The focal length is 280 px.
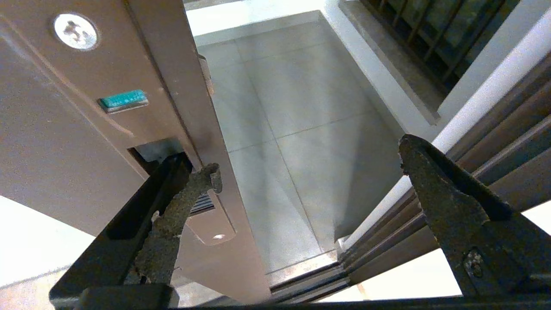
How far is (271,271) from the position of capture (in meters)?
1.133

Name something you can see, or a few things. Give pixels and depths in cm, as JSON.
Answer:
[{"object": "floor track", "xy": [310, 283], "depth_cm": 110.3}]
